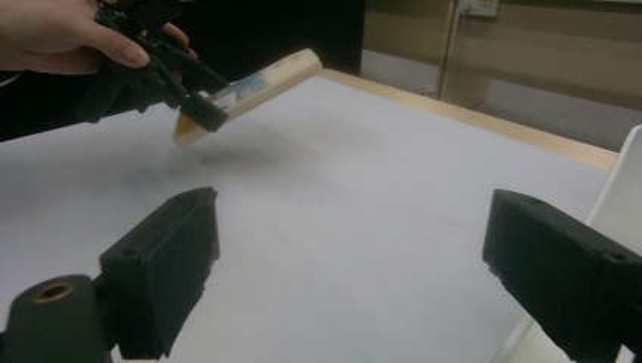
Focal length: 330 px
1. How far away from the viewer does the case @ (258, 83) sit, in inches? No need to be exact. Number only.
13
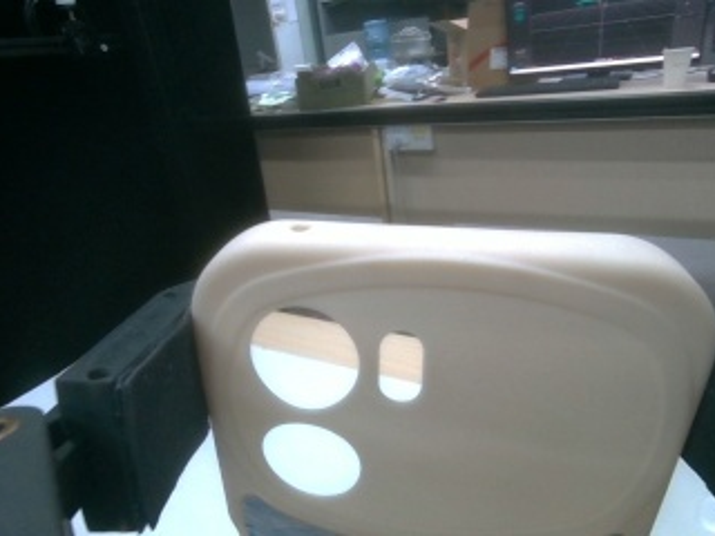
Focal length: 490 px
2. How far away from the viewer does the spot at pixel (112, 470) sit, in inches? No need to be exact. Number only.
3
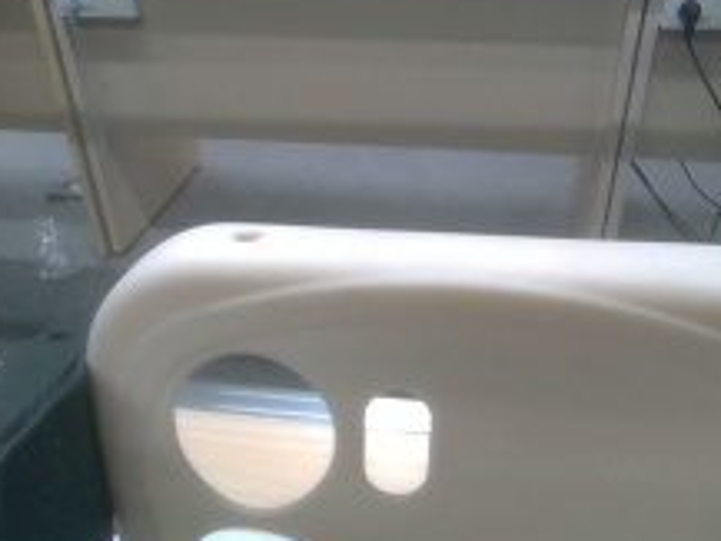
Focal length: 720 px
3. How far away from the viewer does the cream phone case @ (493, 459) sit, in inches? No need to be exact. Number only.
3
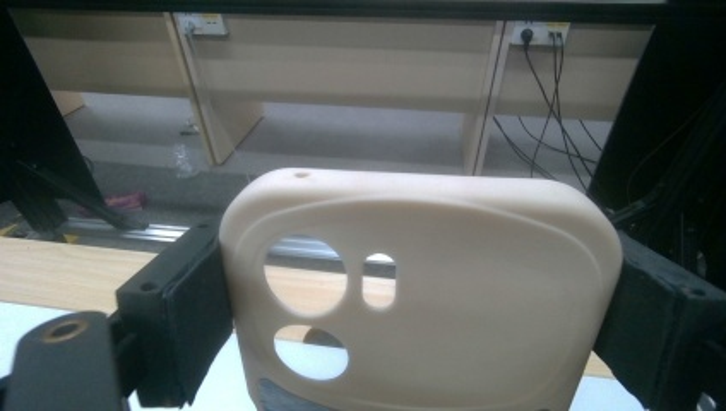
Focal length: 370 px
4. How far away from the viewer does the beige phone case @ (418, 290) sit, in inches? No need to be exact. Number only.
3
